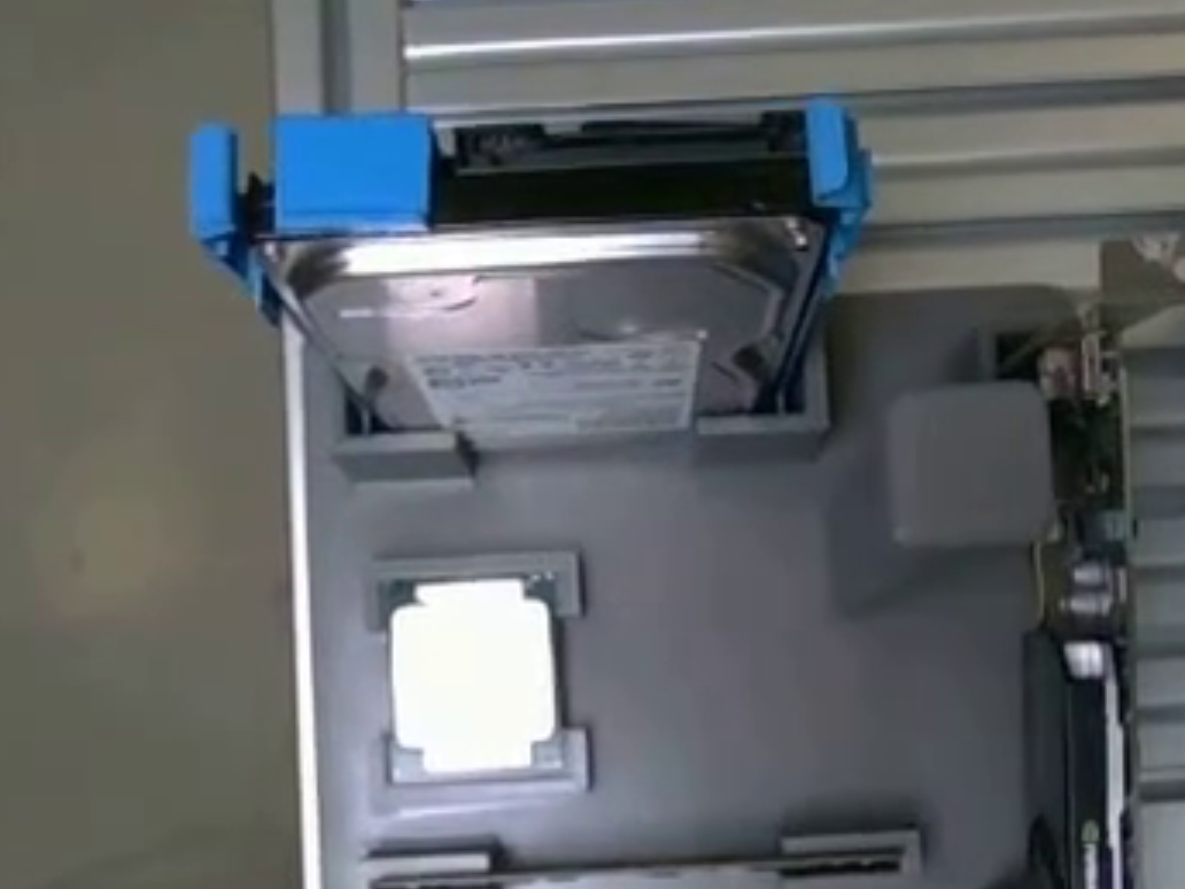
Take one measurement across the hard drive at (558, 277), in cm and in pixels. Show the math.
Actual span ≈ 10.9 cm
Edges: (248, 285), (836, 271)
Span in the image = √((836 - 248)² + (285 - 271)²) = 588 px
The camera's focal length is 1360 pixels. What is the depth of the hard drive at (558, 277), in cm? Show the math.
Depth = focal length × actual span / span in the image = 1360 × 10.9 / 588 = 25.2 cm
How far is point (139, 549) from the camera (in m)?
1.244
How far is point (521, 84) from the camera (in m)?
0.393
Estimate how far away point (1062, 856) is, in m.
0.303
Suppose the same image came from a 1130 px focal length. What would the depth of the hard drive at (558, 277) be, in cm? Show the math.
Depth = focal length × actual span / span in the image = 1130 × 10.9 / 588 = 20.9 cm
